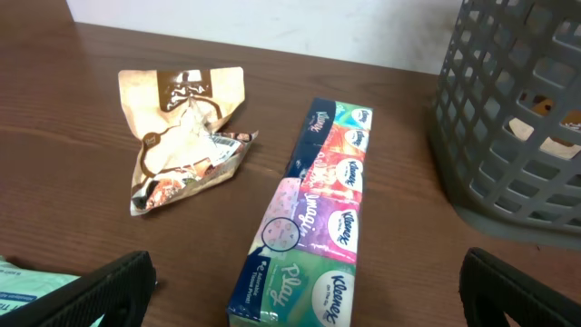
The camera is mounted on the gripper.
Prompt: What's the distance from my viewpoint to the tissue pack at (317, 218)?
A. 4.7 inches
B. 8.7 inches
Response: B

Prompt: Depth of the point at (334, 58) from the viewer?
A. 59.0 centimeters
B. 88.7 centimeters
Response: A

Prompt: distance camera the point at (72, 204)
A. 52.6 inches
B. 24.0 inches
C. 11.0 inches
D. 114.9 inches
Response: C

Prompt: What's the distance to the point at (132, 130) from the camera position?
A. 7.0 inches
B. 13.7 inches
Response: B

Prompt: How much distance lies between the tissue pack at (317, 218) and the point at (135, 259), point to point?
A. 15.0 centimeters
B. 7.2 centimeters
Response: A

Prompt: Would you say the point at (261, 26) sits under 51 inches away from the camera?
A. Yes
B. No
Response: A

